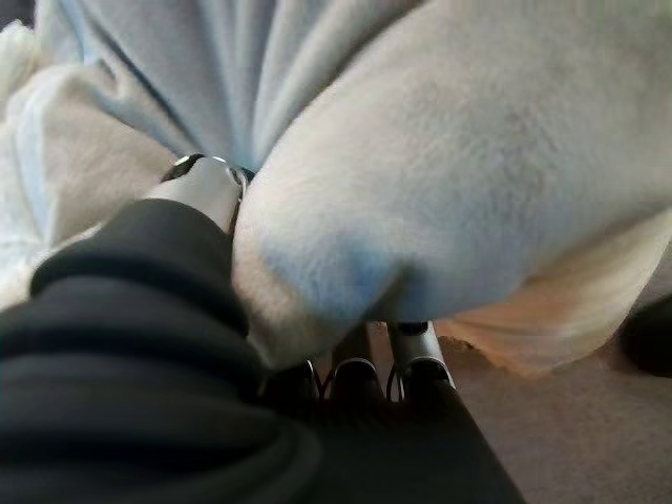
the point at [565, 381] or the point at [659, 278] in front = point at [659, 278]
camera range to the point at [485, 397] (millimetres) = 359
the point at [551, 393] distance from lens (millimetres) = 324
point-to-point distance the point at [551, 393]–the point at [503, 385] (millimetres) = 44
